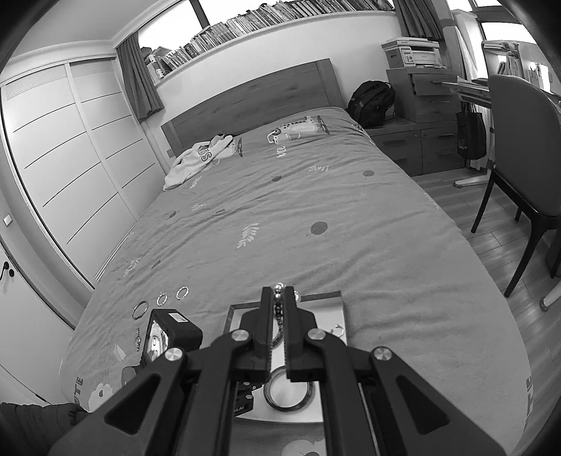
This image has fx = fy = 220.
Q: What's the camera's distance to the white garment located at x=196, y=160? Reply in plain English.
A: The photo places the white garment located at x=196, y=160 at a depth of 1.38 metres.
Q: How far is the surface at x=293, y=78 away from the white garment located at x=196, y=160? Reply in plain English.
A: distance from the surface at x=293, y=78 to the white garment located at x=196, y=160 is roughly 0.97 metres
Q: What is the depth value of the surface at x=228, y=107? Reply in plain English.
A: The surface at x=228, y=107 is at a depth of 1.51 metres.
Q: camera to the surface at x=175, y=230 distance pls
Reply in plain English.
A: The depth of the surface at x=175, y=230 is 0.80 metres.
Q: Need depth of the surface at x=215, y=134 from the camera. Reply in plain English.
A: Looking through the camera, the surface at x=215, y=134 is about 1.65 metres away.
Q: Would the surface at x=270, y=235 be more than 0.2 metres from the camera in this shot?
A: Yes.
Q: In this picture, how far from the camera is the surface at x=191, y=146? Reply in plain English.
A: The distance between the lens and the surface at x=191, y=146 is 1.73 metres.
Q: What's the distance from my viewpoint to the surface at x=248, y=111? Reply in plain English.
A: The photo places the surface at x=248, y=111 at a depth of 1.52 metres.
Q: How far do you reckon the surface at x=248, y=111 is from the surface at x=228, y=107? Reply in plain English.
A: distance from the surface at x=248, y=111 to the surface at x=228, y=107 is roughly 0.17 metres
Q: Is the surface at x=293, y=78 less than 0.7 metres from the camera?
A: No.
